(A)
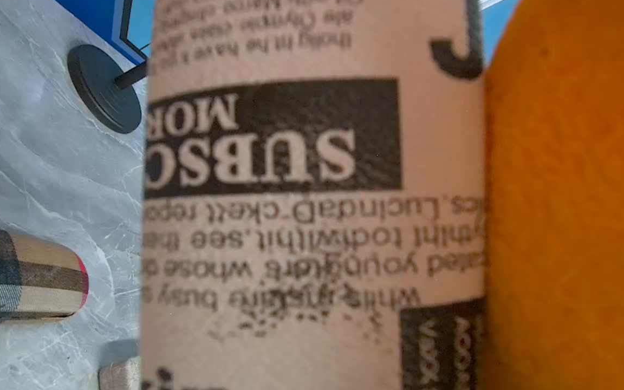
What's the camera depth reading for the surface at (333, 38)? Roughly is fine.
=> about 6cm
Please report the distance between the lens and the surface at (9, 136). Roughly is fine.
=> about 34cm
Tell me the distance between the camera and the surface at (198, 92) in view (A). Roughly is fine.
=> about 6cm
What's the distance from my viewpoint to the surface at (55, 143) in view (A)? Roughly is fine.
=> about 39cm
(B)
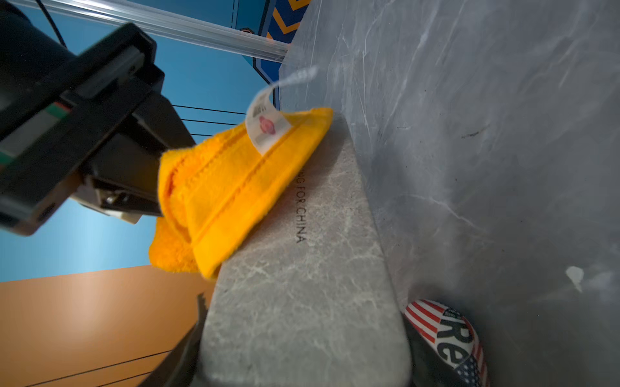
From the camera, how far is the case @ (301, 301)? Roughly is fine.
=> about 7cm
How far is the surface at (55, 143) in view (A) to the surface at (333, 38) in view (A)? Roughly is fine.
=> about 43cm
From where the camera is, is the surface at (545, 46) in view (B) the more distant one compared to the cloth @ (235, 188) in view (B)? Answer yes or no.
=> yes
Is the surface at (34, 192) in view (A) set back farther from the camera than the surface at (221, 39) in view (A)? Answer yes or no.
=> yes
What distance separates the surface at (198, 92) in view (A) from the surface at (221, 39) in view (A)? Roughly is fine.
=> about 1cm
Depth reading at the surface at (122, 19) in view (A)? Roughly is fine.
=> about 58cm
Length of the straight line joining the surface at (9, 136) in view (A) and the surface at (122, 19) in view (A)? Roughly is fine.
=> about 31cm
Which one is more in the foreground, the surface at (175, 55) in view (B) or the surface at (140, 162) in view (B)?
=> the surface at (140, 162) in view (B)
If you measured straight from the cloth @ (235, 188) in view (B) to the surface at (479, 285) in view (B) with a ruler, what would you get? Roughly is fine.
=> about 21cm
